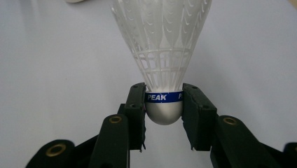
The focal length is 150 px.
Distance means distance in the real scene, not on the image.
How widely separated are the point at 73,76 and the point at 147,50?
0.621 ft

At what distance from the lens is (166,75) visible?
7.5cm

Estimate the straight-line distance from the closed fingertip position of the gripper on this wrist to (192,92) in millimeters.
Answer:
32

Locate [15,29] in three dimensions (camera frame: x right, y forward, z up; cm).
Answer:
(-22.8, 25.9, 9.3)

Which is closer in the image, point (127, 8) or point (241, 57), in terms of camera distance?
point (127, 8)

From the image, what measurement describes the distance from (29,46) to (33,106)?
10.3 centimetres

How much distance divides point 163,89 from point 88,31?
21.8 cm

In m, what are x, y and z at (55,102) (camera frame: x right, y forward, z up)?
(-0.132, 0.214, -0.026)

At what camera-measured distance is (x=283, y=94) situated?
0.201m

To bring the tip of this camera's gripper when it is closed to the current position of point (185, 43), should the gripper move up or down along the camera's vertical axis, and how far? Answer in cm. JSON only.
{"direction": "up", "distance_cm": 2.5}

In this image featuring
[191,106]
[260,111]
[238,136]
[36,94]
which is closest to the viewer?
[238,136]

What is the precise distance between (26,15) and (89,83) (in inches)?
7.20

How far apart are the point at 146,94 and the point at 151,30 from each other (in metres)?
0.034

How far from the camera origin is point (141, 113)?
0.239 feet

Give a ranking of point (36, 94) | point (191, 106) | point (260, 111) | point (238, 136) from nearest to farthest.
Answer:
point (238, 136), point (191, 106), point (260, 111), point (36, 94)

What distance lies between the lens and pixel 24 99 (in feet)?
0.718

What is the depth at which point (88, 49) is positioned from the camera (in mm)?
238

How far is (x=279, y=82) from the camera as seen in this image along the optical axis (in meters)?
0.206

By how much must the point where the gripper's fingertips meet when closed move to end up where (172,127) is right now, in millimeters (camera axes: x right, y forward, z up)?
(22, 82, -49)

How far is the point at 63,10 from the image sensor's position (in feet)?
0.869

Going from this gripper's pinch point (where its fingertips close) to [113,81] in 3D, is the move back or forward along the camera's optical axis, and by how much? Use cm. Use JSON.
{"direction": "forward", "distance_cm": 10.6}

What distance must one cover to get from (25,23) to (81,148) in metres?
0.303

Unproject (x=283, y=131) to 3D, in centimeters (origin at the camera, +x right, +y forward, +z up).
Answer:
(16.7, 18.7, -5.9)

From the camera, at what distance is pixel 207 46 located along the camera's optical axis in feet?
0.750

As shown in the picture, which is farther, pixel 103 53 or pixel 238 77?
pixel 103 53

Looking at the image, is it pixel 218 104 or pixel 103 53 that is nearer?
pixel 218 104

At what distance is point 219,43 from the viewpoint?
0.229 m
